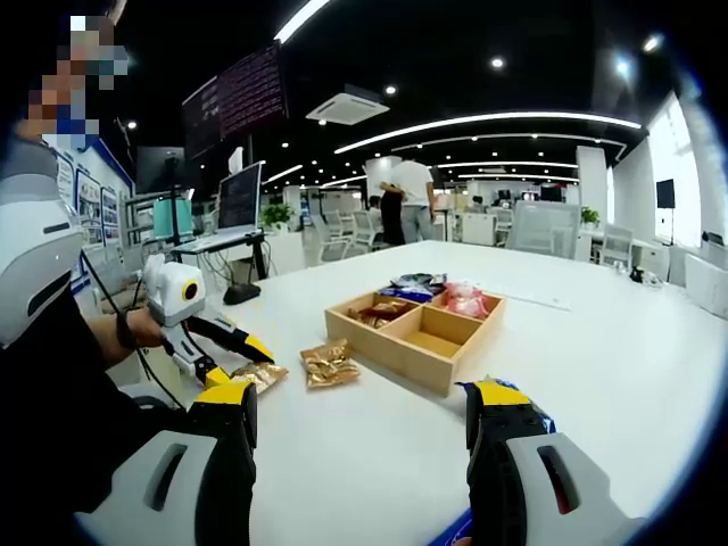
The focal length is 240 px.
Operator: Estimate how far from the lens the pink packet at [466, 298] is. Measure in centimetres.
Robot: 33.6 centimeters
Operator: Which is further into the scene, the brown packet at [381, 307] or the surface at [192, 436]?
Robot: the brown packet at [381, 307]
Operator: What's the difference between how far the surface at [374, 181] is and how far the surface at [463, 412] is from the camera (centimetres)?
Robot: 491.7 centimeters
